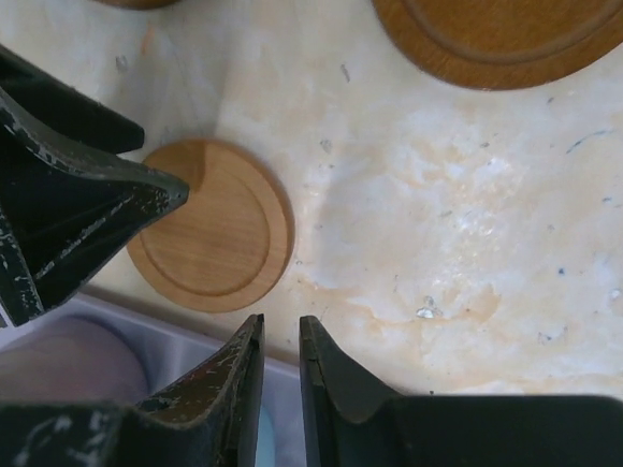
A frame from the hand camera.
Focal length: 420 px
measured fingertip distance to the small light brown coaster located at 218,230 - 7.7 cm
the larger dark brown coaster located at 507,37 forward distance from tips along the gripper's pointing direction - 8.3 cm
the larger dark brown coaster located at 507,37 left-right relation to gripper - right
